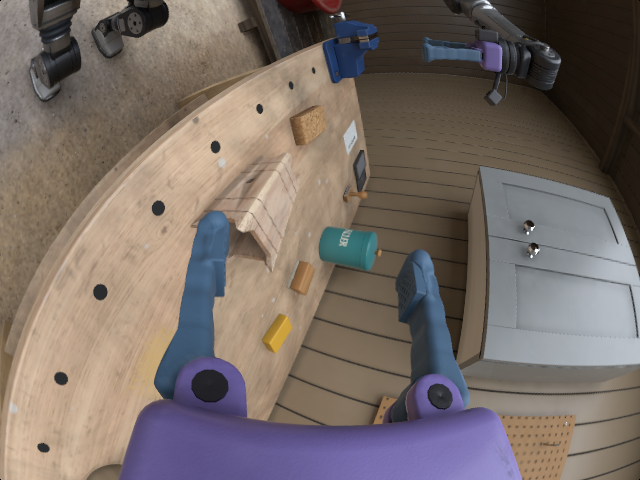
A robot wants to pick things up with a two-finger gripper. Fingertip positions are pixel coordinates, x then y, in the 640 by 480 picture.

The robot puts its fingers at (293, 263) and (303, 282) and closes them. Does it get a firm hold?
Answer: Yes

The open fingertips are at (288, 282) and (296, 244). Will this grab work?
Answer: No

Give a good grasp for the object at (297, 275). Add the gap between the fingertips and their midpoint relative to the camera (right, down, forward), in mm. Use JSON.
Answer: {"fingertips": [[293, 295], [302, 259]], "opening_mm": 88, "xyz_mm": [-52, 88, 564]}

